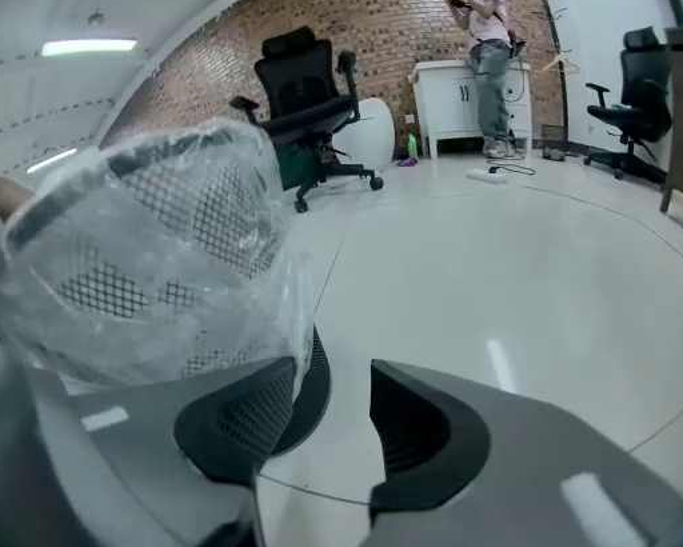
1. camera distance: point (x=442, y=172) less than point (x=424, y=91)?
Yes
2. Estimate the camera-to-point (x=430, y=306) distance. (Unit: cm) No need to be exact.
Approximately 31 centimeters
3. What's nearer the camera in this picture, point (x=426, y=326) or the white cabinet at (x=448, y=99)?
Point (x=426, y=326)
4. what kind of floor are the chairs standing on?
They're on a shiny, pale, smooth floor with thin seam lines.
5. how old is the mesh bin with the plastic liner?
Can't tell the bin's age from a photo.
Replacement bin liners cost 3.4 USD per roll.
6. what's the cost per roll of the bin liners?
The liners cost 3.4 USD per roll.
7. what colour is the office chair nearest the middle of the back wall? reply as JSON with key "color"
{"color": "black"}
